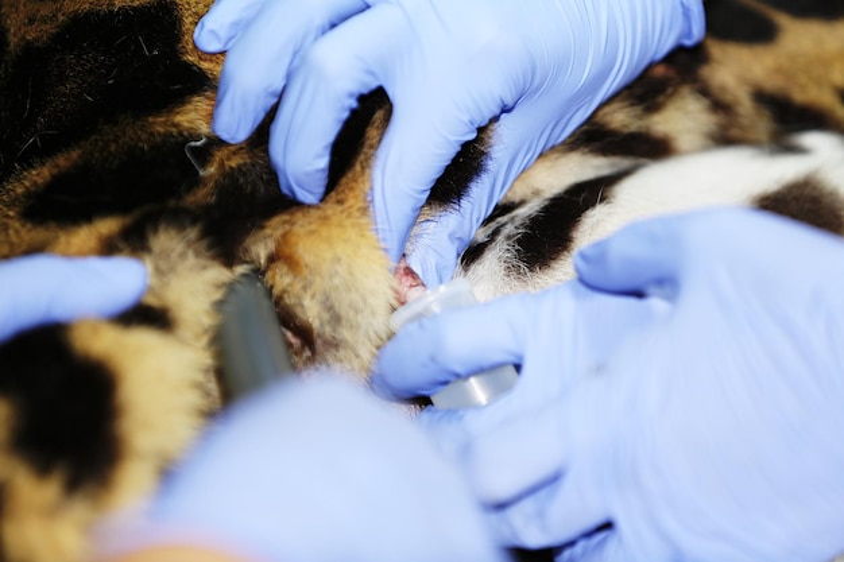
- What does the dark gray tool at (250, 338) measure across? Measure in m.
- Approximately 0.028 m
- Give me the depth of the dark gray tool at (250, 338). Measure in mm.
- Approximately 455 mm
